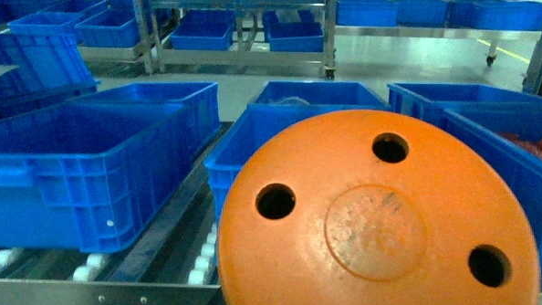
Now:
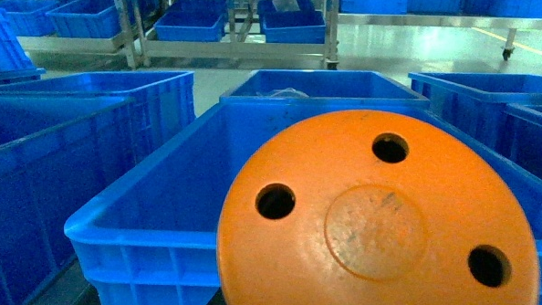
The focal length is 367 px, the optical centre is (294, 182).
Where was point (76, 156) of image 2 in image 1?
[162, 143]
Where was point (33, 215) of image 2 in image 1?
[147, 176]
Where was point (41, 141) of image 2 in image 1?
[150, 133]
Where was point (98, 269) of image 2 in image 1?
[217, 185]
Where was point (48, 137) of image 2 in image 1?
[153, 131]
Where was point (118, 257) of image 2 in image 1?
[228, 178]
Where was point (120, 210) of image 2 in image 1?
[220, 163]
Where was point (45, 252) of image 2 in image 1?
[151, 199]
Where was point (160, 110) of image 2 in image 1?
[198, 113]
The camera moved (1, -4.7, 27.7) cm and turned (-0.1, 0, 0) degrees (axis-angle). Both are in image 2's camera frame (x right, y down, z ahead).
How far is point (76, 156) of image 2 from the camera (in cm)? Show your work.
Match in image 1: (162, 143)
Lens distortion: small
Without the rotation = (162, 143) rotated by (0.1, 0, 0) degrees = (162, 142)
Shift in x = 162 - 76 = 86 px
Pixels from centre = 162 - 294 = -132 px
Depth = (focal length × move right - pixels from centre × move ahead) / shift = (367 × 1 - (-132) × 27.7) / 86 = (367 - (-3656.4)) / 86 = 4023.4 / 86 = 46.8 cm
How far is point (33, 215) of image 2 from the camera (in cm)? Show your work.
Match in image 1: (147, 176)
Lens distortion: small
Without the rotation = (147, 176) rotated by (0.1, 0, 0) degrees = (147, 175)
Shift in x = 147 - 33 = 114 px
Pixels from centre = 147 - 294 = -147 px
Depth = (focal length × move right - pixels from centre × move ahead) / shift = (367 × 1 - (-147) × 27.7) / 114 = (367 - (-4071.9)) / 114 = 4438.9 / 114 = 38.9 cm
